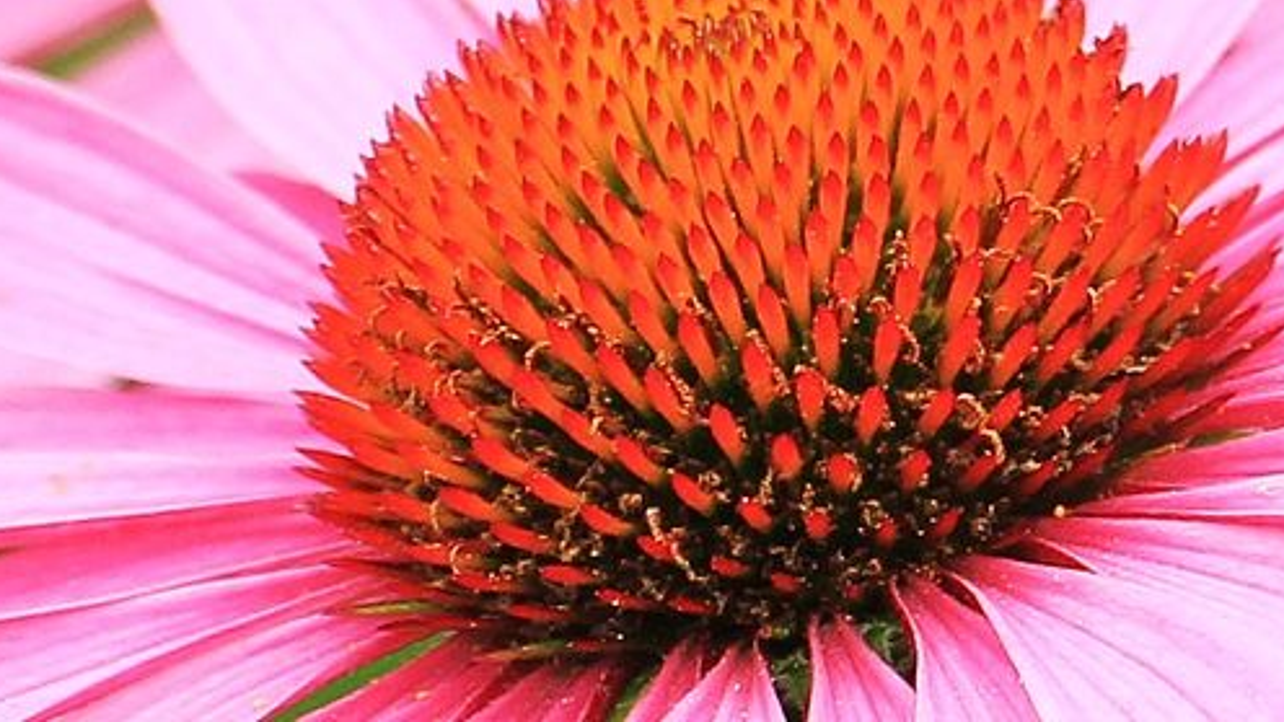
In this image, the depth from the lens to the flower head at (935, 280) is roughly eighteen centimetres.
